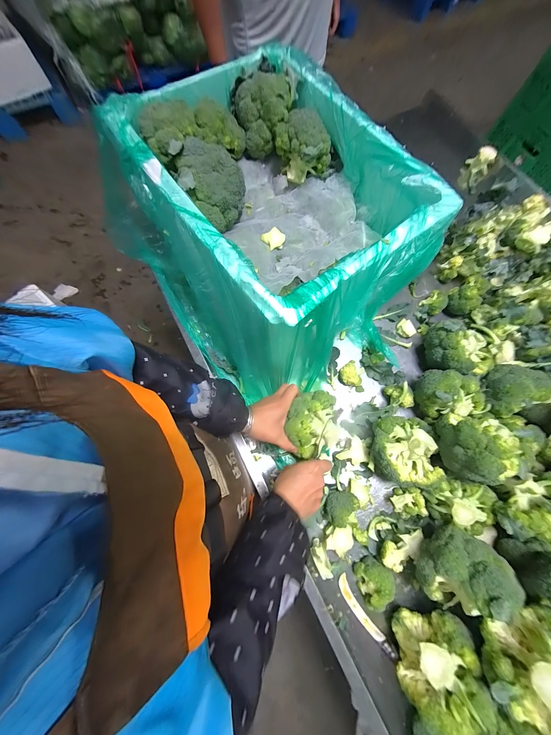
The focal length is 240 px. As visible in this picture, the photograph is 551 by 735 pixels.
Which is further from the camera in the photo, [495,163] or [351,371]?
[495,163]

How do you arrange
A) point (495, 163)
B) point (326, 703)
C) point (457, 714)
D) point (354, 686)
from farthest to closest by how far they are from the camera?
point (326, 703) > point (495, 163) > point (354, 686) > point (457, 714)

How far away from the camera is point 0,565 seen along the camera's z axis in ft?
0.42

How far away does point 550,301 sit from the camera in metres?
0.57

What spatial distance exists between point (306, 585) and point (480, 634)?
0.845ft

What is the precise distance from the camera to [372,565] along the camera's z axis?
43.5 cm

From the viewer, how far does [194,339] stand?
549mm

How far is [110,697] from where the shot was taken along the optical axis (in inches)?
5.33

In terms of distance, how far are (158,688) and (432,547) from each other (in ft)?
1.42

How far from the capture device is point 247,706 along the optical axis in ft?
0.68

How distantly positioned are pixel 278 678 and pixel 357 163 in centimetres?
202.0

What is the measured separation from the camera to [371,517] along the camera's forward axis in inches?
19.08

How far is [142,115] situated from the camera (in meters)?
0.45

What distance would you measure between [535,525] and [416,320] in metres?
0.45

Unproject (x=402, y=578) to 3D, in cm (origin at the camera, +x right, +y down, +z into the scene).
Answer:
(24.7, 41.0, 46.4)

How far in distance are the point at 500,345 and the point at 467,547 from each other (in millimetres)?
405

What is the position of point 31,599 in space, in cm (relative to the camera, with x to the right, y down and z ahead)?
(-12.9, 12.3, 12.7)

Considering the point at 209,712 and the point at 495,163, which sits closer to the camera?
the point at 209,712

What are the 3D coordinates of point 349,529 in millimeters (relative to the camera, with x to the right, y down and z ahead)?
(138, 304, 448)

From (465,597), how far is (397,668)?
0.17m

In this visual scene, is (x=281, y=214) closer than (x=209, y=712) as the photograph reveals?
No

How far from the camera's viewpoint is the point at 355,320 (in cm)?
42.0

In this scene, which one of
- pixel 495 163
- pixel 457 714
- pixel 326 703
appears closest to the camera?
pixel 457 714
